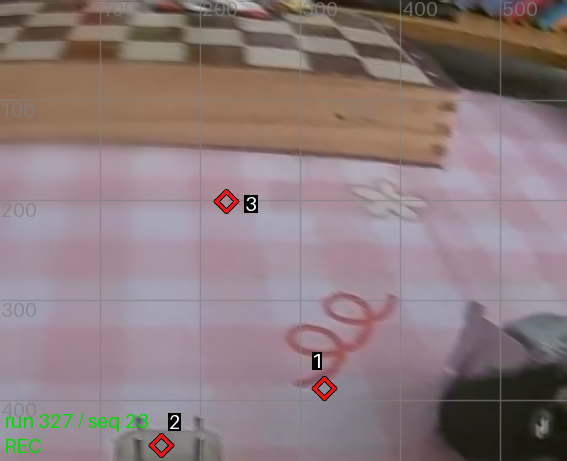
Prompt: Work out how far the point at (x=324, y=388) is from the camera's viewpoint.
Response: About 20.6 cm

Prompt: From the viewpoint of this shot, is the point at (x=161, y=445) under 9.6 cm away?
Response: No

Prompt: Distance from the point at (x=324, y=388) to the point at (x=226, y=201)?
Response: About 11.4 cm

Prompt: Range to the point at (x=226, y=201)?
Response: About 29.3 cm

